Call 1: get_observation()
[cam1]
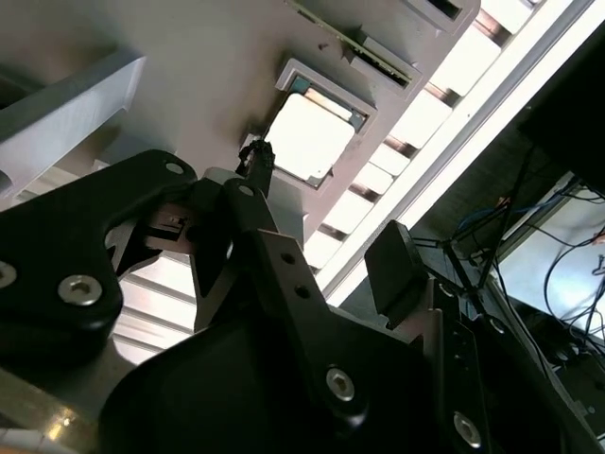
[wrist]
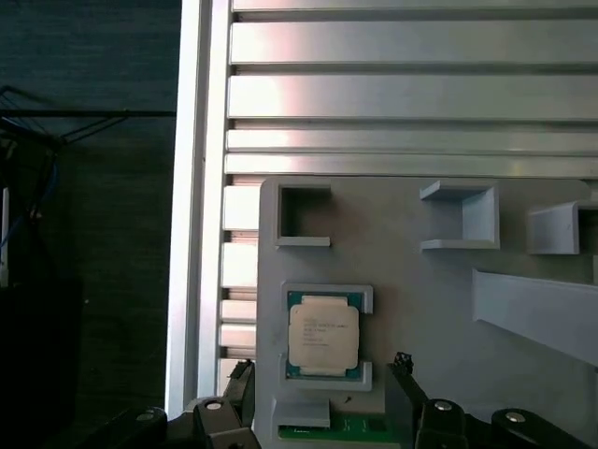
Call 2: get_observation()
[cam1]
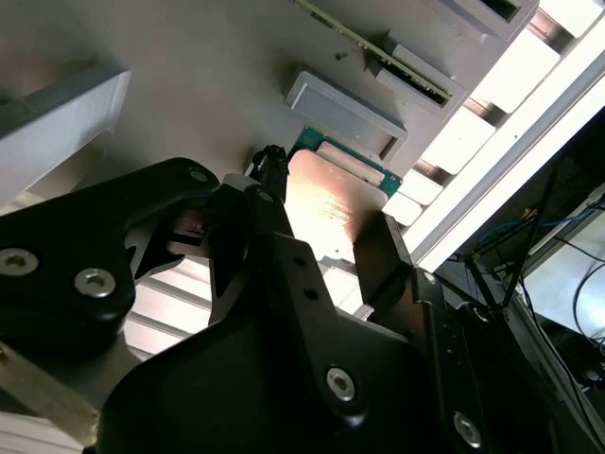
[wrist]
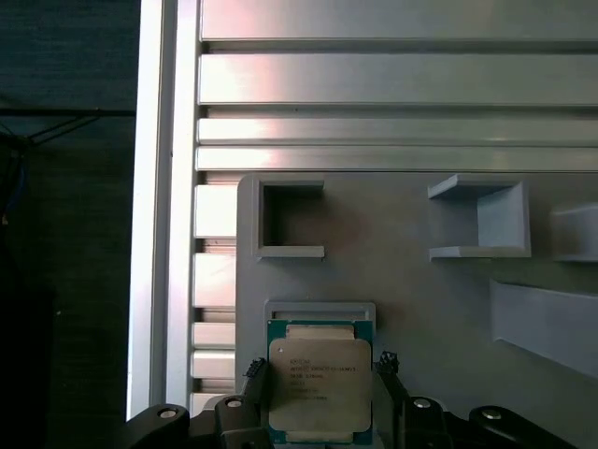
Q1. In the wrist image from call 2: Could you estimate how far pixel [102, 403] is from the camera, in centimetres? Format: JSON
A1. {"value_cm": 103.2}

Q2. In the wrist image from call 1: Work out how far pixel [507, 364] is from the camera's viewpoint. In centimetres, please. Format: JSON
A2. {"value_cm": 23.7}

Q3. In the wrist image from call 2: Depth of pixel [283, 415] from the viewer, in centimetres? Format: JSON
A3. {"value_cm": 15.3}

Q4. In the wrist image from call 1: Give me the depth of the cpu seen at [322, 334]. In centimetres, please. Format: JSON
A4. {"value_cm": 22.9}

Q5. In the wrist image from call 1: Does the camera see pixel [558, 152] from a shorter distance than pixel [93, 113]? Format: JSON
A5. {"value": true}

